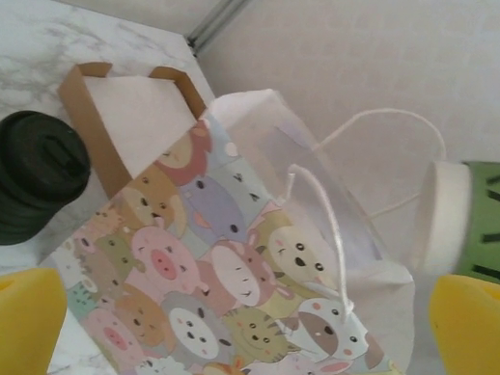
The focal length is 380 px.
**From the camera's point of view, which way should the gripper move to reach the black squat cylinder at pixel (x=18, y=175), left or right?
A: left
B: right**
A

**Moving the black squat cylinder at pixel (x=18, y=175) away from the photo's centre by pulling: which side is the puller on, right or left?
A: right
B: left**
B

